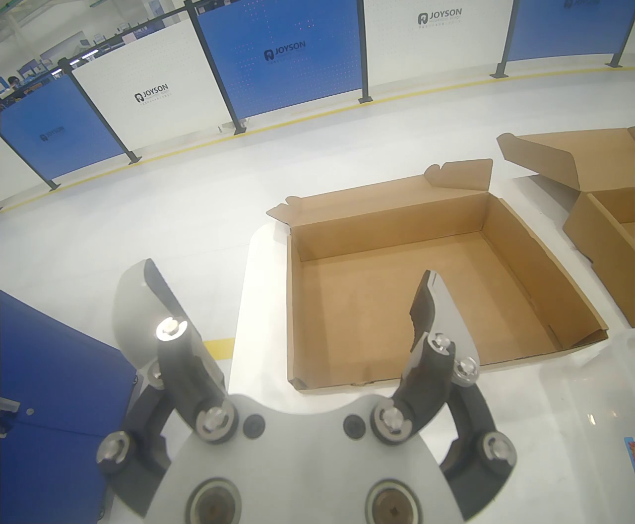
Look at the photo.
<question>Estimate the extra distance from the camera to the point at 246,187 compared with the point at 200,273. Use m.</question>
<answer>0.55</answer>
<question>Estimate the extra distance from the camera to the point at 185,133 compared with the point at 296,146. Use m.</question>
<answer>0.64</answer>
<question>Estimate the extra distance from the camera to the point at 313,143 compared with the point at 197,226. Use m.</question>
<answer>0.47</answer>
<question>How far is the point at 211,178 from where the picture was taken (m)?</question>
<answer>2.27</answer>
